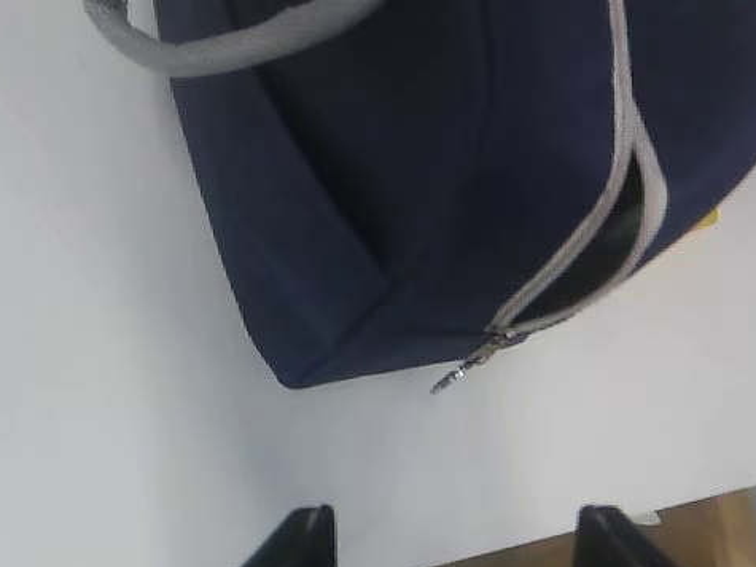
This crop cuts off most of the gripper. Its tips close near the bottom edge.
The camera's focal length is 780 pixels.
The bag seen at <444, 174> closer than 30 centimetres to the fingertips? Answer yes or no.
yes
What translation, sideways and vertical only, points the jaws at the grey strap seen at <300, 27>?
4.8 centimetres to the left, 8.0 centimetres up
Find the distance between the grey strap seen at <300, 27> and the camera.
24.8 centimetres
